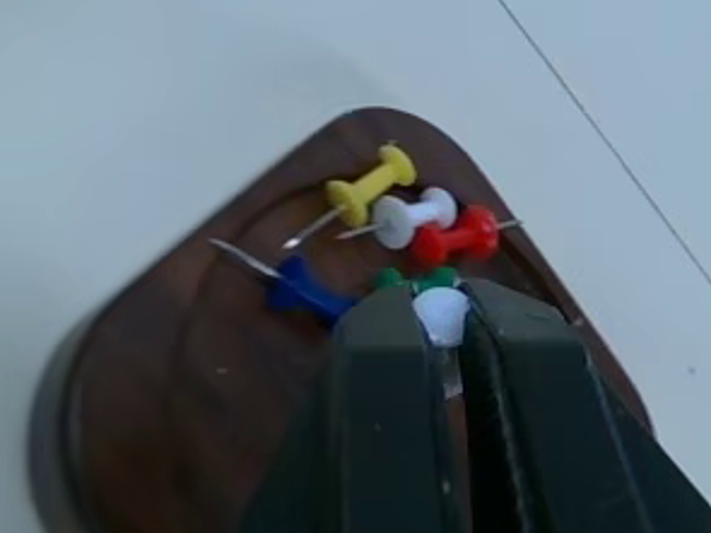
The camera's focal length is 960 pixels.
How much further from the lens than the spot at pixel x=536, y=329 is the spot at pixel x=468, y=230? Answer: approximately 3.4 in
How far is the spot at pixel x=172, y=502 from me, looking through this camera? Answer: approximately 4.9 in
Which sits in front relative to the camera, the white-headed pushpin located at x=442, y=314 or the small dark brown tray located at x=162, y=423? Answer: the white-headed pushpin
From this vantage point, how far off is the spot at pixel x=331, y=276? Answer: approximately 6.0 in
